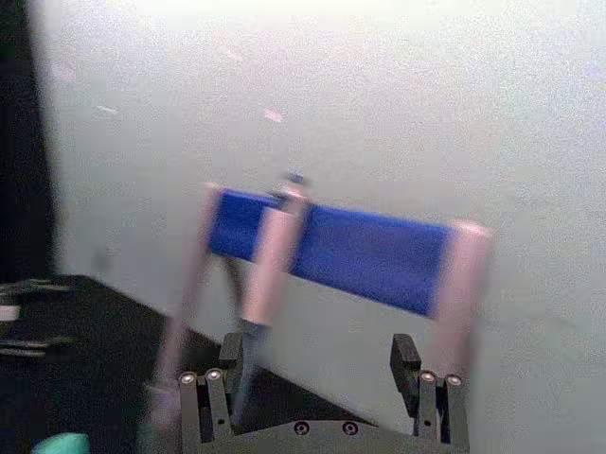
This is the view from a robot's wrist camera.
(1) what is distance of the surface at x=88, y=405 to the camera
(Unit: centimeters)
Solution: Somewhere near 43.9 centimeters.
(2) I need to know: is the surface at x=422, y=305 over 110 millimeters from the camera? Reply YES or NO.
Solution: YES
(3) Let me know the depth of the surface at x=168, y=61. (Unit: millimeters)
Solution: I'd estimate 605 millimeters.
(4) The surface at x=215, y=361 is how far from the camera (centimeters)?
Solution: It's roughly 54.7 centimeters from the lens.
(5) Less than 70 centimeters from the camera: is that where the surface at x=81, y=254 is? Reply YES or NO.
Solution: NO
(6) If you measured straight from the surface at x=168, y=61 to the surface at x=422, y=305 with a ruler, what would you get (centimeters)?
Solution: It's about 55.9 centimeters.
